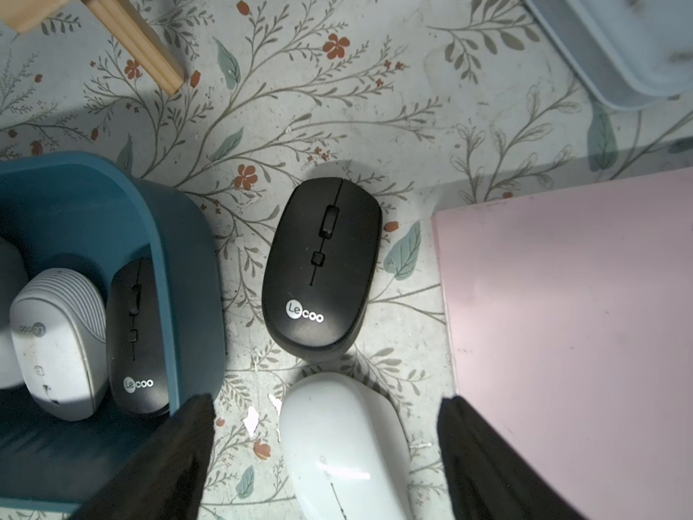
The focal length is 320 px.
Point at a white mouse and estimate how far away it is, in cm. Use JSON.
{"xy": [345, 448], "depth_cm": 16.5}
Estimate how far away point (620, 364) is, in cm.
15.1
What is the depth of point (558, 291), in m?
0.152
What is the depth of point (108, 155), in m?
0.222
